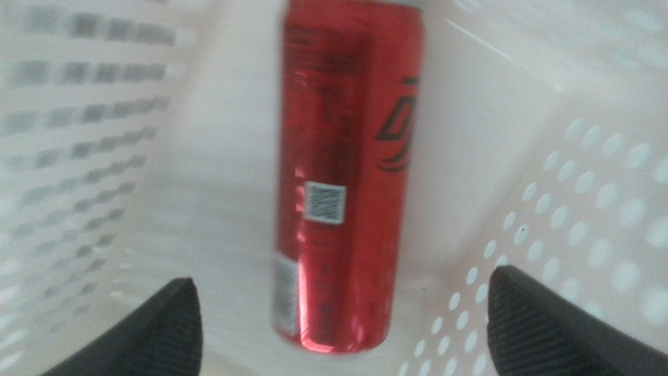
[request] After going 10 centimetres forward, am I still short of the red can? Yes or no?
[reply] no
